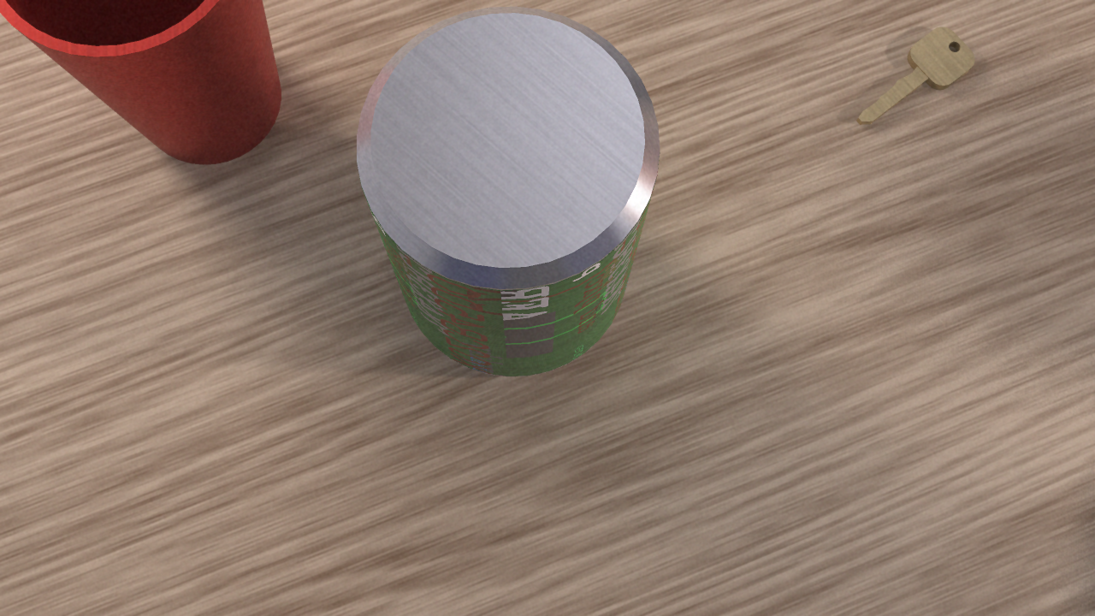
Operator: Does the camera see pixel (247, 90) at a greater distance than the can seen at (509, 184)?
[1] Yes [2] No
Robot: 1
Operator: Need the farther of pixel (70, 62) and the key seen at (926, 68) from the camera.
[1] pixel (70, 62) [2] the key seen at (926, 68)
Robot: 2
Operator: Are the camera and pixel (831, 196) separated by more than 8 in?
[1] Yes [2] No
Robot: 1
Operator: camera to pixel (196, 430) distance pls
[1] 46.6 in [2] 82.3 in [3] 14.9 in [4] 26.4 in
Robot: 3
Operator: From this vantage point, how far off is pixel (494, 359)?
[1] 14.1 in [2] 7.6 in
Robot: 1
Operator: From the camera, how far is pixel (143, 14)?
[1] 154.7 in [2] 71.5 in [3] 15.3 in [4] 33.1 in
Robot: 3
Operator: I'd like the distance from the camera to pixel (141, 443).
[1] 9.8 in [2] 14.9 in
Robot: 2
